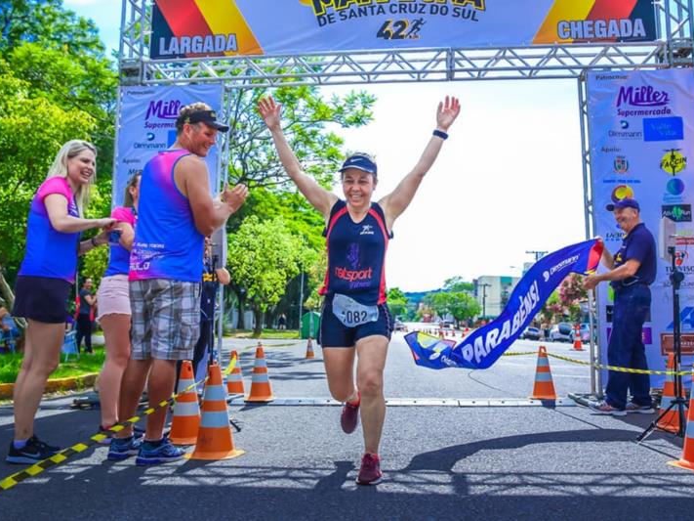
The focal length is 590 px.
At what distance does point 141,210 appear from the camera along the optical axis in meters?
4.02

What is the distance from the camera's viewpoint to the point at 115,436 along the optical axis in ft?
14.2

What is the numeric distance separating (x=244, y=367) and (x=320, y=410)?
26.7 ft

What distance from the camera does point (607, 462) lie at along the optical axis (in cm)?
419

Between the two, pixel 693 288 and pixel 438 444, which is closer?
pixel 438 444

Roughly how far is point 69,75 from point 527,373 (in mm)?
16762

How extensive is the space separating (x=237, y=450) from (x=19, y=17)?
28.0 m

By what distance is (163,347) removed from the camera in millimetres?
3858

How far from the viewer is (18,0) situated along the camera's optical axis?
2556 centimetres

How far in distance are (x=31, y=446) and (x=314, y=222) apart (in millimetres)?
27443

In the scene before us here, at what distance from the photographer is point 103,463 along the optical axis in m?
4.17

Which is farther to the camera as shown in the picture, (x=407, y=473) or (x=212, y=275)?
(x=212, y=275)

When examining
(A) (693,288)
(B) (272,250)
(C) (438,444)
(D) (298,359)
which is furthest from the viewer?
(B) (272,250)

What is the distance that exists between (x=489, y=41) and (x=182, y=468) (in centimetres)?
668

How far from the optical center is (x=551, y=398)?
7.51 m

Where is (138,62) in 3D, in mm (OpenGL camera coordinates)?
(-2925, 2776, -8370)

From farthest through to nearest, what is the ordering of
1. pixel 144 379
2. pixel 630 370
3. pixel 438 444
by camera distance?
pixel 630 370
pixel 438 444
pixel 144 379

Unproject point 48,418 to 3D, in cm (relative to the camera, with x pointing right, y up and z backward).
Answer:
(-301, -160, -605)

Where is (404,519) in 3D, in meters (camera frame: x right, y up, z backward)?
(0.29, -1.29, -2.94)

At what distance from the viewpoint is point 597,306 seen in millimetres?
7476

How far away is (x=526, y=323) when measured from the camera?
5566 millimetres

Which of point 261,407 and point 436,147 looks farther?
point 261,407

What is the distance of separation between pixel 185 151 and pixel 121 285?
1441 mm
